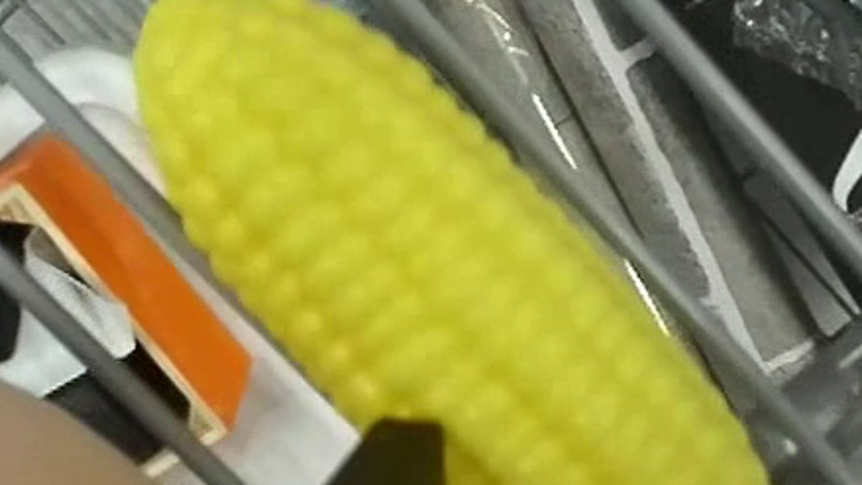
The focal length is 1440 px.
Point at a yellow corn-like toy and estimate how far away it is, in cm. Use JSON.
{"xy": [456, 313], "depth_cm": 14.7}
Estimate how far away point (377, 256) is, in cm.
14.6
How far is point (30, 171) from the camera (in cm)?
55.2
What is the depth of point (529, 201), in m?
0.15
